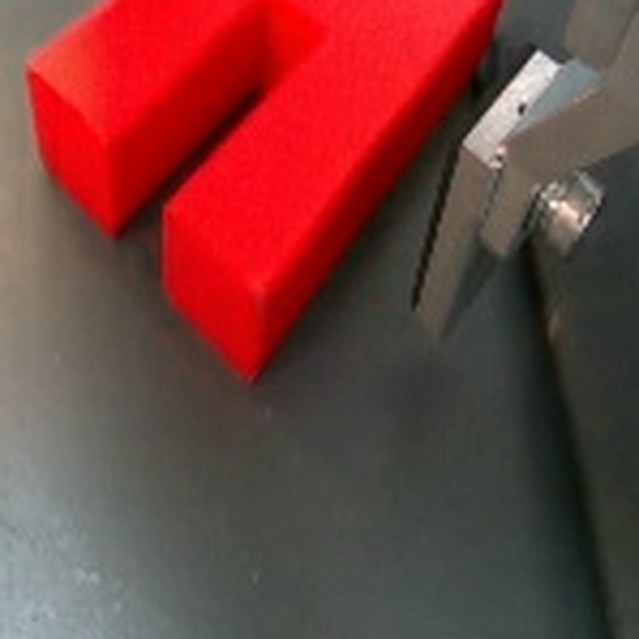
**What distance is the surface at column 272, row 405 from the camera at? Measure in cm. Digits only.**
13.4

**The surface at column 375, row 310 is how far from the camera? Measure in cm. Digits only.**
14.7

**the depth at the surface at column 238, row 461? Measure in cm. Digits only.**
12.8

**Camera distance of the surface at column 302, row 443? Measure in cm. Digits only.**
13.2

**How far apart, point to point, are the surface at column 272, row 405 and the surface at column 238, row 461? Measure in cm. Digits only.**
1.1

**Let me know the depth of the surface at column 272, row 555. Measure in cm. Digits only.**
12.2

